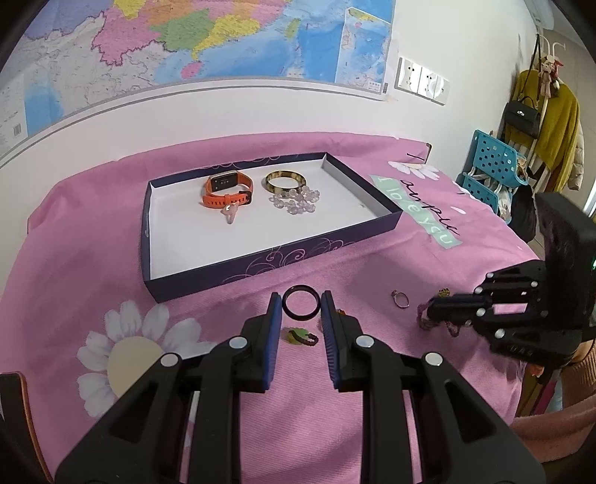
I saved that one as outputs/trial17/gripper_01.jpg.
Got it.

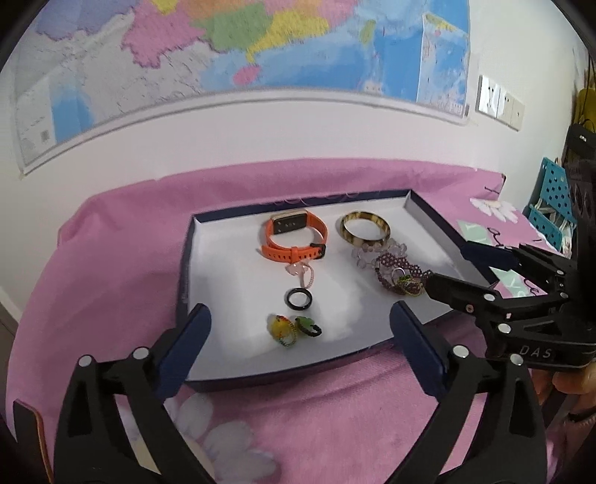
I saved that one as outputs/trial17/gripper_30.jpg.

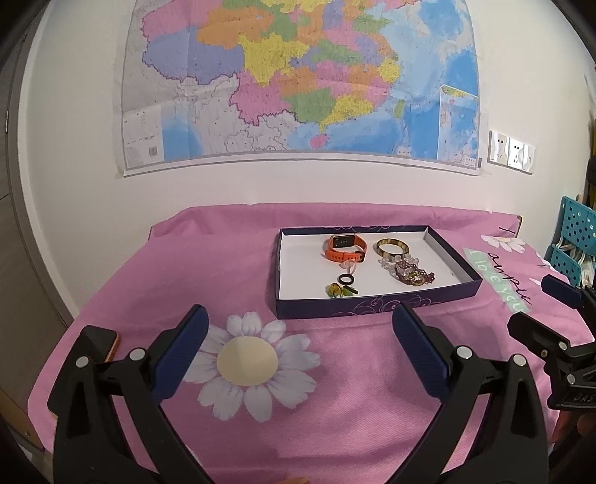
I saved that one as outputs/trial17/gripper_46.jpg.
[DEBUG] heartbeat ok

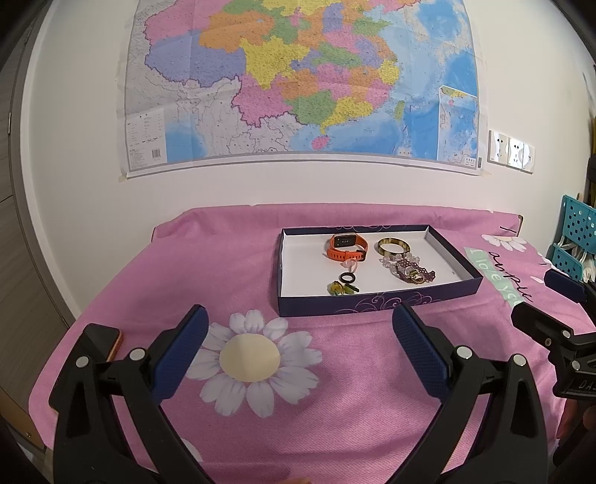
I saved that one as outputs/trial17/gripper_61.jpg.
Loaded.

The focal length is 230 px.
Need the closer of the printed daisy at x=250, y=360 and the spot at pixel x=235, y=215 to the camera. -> the printed daisy at x=250, y=360
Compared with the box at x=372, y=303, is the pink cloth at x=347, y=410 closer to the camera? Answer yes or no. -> yes
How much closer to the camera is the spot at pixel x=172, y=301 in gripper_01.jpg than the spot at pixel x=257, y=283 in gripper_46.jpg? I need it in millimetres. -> 142 mm
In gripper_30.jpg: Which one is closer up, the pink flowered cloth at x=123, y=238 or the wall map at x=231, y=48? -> the wall map
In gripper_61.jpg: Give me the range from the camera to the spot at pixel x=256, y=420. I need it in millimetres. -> 147 mm
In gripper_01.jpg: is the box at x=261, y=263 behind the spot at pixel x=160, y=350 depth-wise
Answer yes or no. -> yes
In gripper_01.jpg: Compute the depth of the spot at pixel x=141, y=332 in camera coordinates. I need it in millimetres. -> 148 mm
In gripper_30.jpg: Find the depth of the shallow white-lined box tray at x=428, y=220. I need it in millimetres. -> 279 mm
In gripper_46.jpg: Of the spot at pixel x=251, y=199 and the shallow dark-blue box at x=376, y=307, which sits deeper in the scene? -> the spot at pixel x=251, y=199
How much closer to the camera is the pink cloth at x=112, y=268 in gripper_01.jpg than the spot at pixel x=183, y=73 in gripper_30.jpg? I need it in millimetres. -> 31 mm
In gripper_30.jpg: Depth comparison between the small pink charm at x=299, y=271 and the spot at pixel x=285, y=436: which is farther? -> the small pink charm at x=299, y=271
